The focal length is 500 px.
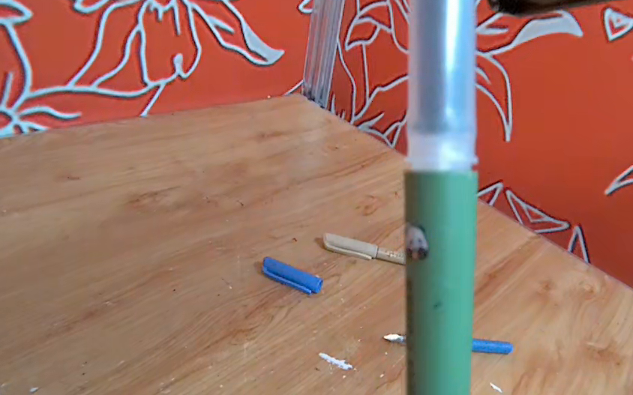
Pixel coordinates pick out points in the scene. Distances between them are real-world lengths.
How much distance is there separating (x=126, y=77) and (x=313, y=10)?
1.060 ft

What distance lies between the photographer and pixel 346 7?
0.886m

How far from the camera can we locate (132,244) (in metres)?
0.497

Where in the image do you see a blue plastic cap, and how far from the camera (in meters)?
(292, 276), 0.475 meters

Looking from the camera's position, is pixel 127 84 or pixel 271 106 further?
pixel 271 106

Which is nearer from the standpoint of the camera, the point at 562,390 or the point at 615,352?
the point at 562,390

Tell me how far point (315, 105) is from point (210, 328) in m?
0.512

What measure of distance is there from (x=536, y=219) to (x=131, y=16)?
23.00 inches

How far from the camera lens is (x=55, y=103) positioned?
672mm

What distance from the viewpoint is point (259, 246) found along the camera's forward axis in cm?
52.3

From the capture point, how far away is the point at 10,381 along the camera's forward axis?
361 mm

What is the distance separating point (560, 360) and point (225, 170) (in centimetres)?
42.3

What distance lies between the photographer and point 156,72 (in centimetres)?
74.2

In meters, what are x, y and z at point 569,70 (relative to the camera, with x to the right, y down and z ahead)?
(0.344, -0.162, 0.655)

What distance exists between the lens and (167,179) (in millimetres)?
598

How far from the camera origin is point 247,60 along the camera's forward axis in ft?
2.744

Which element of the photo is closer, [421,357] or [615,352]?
[421,357]

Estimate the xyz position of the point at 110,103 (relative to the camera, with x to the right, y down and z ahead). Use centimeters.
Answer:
(-23.7, -9.9, 71.6)

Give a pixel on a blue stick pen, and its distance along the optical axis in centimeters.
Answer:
[490, 348], 43.2 centimeters
